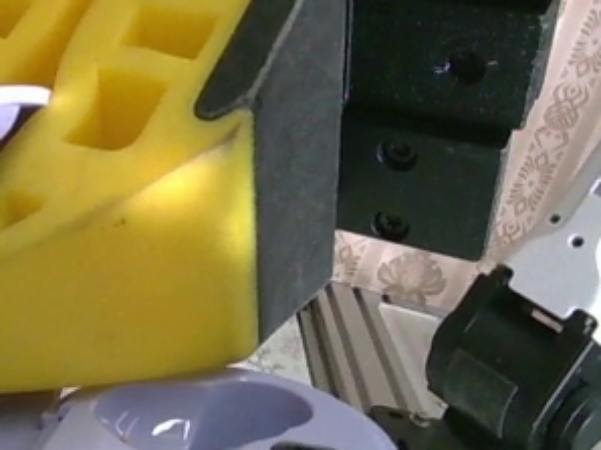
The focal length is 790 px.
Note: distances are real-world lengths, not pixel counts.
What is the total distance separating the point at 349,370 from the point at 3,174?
1.812 ft

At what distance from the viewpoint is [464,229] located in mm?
138

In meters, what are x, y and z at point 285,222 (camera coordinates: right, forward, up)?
(-0.002, 0.094, 0.000)

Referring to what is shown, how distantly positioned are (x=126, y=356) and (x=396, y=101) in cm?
6.9

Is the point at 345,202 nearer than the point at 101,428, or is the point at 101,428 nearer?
the point at 101,428

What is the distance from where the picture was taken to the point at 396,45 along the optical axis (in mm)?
127

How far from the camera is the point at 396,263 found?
2.502ft

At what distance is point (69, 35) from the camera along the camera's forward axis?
0.092 meters

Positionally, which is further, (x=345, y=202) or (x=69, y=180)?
(x=345, y=202)

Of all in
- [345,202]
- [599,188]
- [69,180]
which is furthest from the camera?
[599,188]

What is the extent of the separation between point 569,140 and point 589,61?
0.227 feet

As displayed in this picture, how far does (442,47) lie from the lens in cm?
12.5

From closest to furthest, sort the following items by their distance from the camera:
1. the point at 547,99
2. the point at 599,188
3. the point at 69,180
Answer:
the point at 69,180, the point at 599,188, the point at 547,99

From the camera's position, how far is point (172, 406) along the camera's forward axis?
83 millimetres

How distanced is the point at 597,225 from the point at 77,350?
0.367 meters

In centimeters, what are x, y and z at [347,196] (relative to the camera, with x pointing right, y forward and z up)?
(0.8, 14.2, 0.5)

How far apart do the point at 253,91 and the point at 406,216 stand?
68 millimetres

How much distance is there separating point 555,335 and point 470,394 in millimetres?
51

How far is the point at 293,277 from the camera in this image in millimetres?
102

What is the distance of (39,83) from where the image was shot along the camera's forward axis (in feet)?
0.291

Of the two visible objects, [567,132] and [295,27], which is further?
[567,132]

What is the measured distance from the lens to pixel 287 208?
9.4cm

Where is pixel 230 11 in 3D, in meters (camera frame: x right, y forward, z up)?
(-0.008, 0.086, 0.023)
